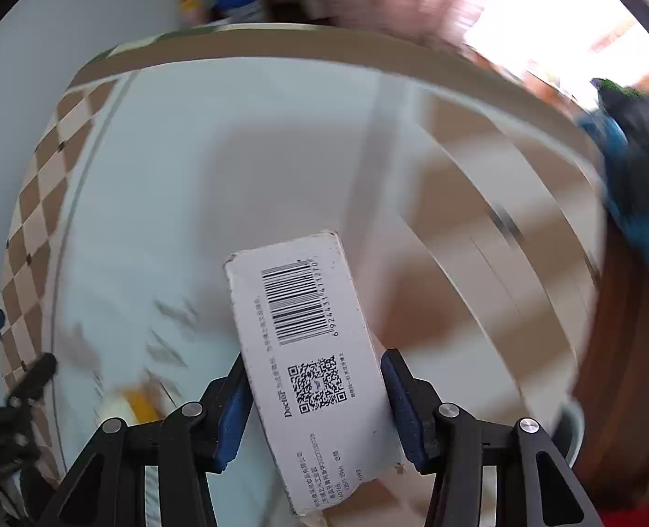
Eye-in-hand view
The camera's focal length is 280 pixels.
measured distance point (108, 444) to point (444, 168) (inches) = 7.5
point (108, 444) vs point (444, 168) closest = point (108, 444)
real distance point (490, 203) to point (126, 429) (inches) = 7.6
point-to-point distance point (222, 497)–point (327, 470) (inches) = 5.1
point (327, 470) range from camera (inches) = 3.1
